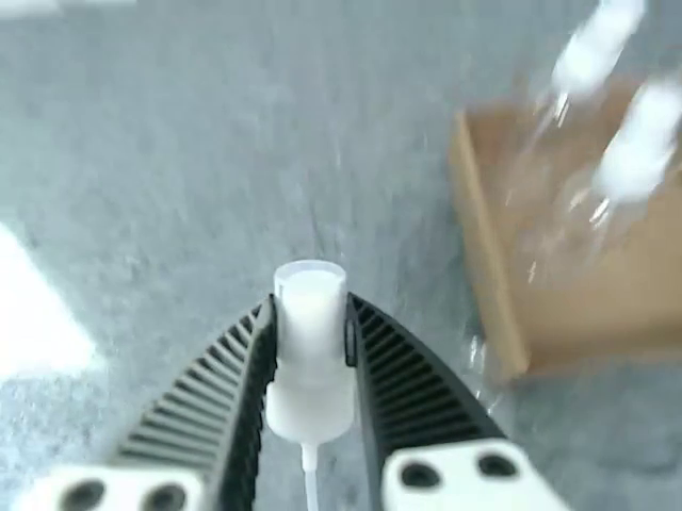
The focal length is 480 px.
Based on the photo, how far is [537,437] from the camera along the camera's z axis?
258mm

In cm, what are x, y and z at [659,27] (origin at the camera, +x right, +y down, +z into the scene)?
(24.3, -17.9, 36.6)

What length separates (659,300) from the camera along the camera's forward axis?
283 millimetres

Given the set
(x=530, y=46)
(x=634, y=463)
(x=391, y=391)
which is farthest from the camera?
(x=530, y=46)

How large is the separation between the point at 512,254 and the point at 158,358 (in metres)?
0.224

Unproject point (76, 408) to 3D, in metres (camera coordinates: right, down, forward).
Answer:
(-0.156, 0.087, 0.284)

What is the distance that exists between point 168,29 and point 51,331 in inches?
9.31

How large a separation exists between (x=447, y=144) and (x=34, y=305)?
0.284 meters

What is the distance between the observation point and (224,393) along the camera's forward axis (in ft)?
0.318

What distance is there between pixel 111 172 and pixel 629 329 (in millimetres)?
344

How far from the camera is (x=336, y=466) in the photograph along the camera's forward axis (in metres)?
0.261

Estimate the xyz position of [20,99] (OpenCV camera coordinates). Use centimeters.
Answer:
(-24.3, -12.2, 36.5)

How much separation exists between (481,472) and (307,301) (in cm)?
5.9

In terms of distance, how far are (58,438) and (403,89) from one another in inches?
12.18

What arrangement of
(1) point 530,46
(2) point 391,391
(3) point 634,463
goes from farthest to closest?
(1) point 530,46 → (3) point 634,463 → (2) point 391,391

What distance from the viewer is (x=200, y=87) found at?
350mm

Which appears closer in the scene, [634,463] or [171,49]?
[634,463]

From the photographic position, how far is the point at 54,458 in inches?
10.90

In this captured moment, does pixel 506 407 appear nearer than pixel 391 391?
No

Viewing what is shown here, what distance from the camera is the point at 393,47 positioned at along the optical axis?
35.0 cm

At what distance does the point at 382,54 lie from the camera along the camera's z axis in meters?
0.347

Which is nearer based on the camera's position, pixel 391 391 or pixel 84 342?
pixel 391 391

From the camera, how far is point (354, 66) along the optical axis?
343mm
